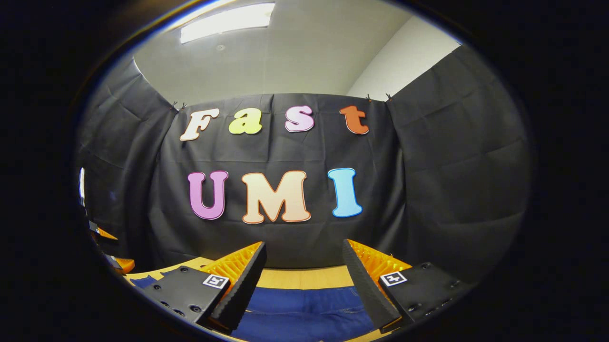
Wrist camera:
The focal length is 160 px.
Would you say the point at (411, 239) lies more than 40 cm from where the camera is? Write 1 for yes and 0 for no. 1
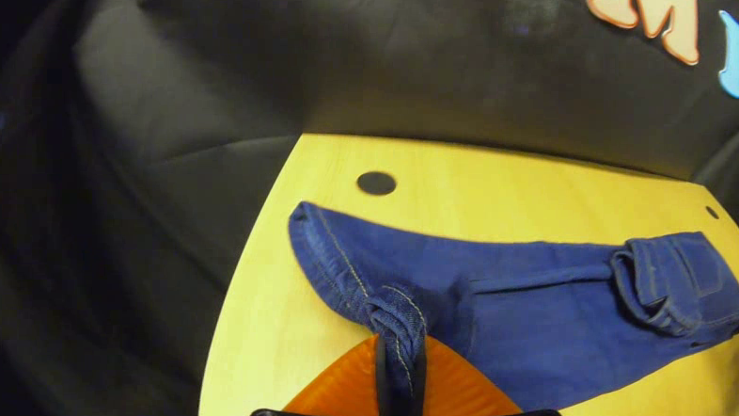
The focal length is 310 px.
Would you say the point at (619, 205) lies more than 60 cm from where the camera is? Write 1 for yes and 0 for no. 0
